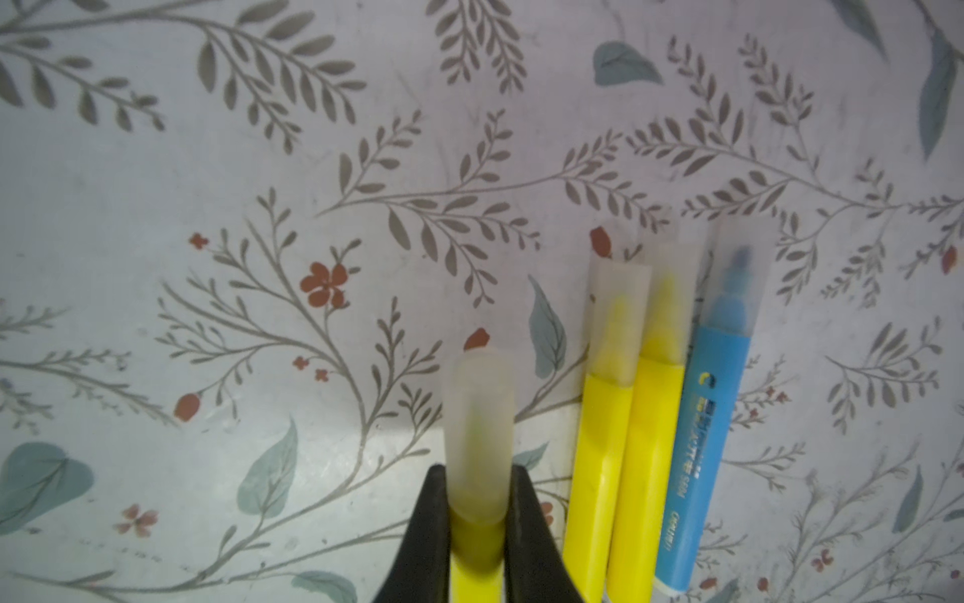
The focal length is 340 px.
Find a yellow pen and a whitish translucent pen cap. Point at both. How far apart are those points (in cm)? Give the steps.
Yellow pen: pixel (617, 369), depth ≈ 10.6 cm
Whitish translucent pen cap: pixel (607, 325), depth ≈ 10.7 cm
Difference across the image ≈ 1.3 cm
Depth difference = 10.7 − 10.6 = 0.1 cm
Straight-line distance = √(difference across the image² + depth difference²) = √(1.3² + 0.1²) = 1.3 cm
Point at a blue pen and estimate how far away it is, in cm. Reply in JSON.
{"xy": [748, 237], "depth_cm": 11.3}
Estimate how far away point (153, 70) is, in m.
0.08
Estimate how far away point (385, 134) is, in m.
0.09
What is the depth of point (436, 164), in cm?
9.7
